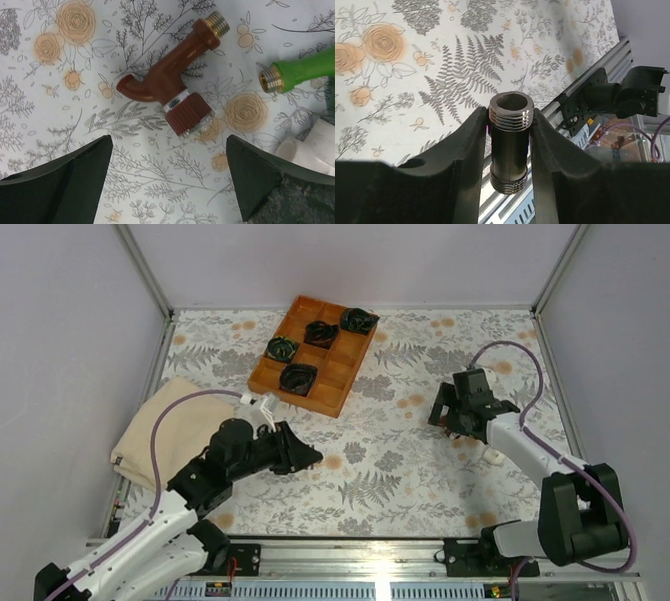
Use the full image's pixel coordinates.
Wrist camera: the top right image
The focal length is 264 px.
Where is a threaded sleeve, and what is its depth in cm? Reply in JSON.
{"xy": [510, 151], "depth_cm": 12.3}
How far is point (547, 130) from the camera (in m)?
0.106
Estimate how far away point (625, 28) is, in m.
0.762
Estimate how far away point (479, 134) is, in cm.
10.6
